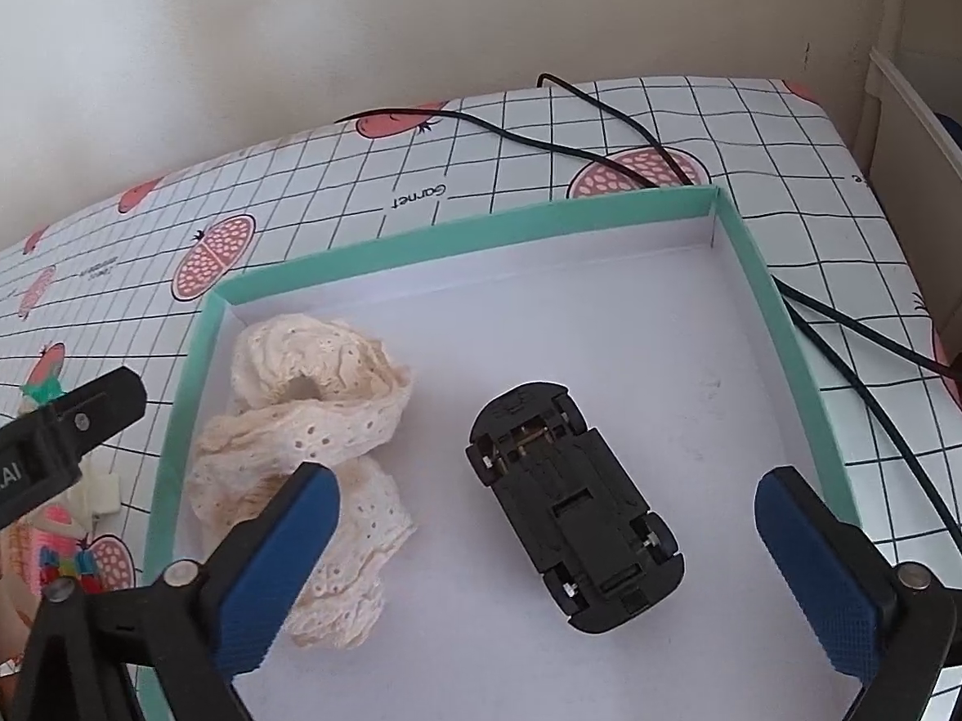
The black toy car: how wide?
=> Approximately 3.4 cm
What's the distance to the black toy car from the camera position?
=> Approximately 11.5 cm
